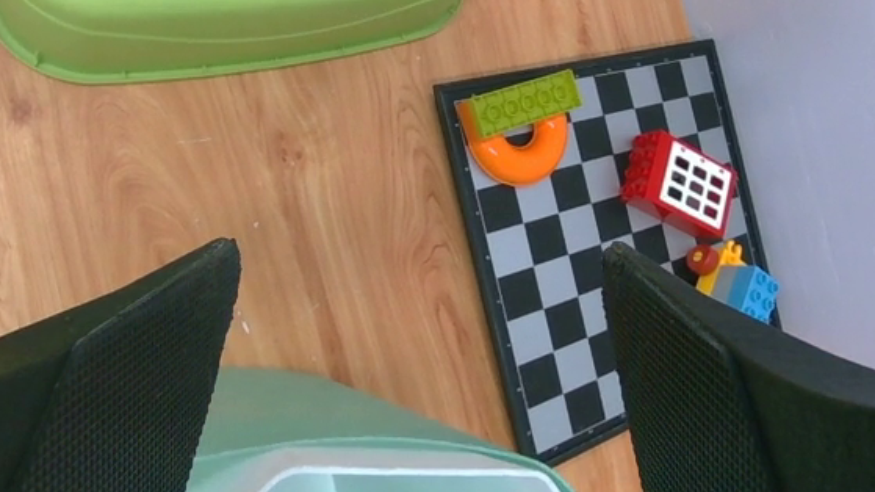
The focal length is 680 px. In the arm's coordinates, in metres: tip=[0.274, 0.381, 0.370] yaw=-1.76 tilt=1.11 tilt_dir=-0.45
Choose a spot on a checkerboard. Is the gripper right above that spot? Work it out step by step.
Checkerboard: pixel (540, 227)
Going straight down, the gripper lands at: (205, 276)
Offset right in the image ≈ 0.257 m
Offset up in the image ≈ 0.042 m
Image right, in the arm's axes = (cos(yaw), sin(yaw)) = (cos(-1.76), sin(-1.76)) = (-0.188, -0.982)
Image up, in the arm's axes = (-sin(yaw), cos(yaw)) = (0.982, -0.188)
Move = offset right · image right + offset up · image up = 0.257 · (-0.188, -0.982) + 0.042 · (0.982, -0.188) = (-0.007, -0.260) m
New position = tip + move = (0.274, 0.381) + (-0.007, -0.260) = (0.267, 0.121) m
Distance to move = √((-0.007)² + (-0.260)²) = 0.260 m
Lined up (within 0.02 m)? 0.260 ≥ 0.02, so no
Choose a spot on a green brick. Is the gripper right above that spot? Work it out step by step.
Green brick: pixel (536, 99)
Going straight down, the gripper lands at: (205, 276)
Offset right in the image ≈ 0.231 m
Offset up in the image ≈ 0.139 m
Image right, in the arm's axes = (cos(yaw), sin(yaw)) = (cos(-1.76), sin(-1.76)) = (-0.188, -0.982)
Image up, in the arm's axes = (-sin(yaw), cos(yaw)) = (0.982, -0.188)
Move = offset right · image right + offset up · image up = 0.231 · (-0.188, -0.982) + 0.139 · (0.982, -0.188) = (0.093, -0.253) m
New position = tip + move = (0.274, 0.381) + (0.093, -0.253) = (0.367, 0.128) m
Distance to move = √(0.093² + (-0.253)²) = 0.270 m
Lined up (within 0.02 m)? 0.270 ≥ 0.02, so no
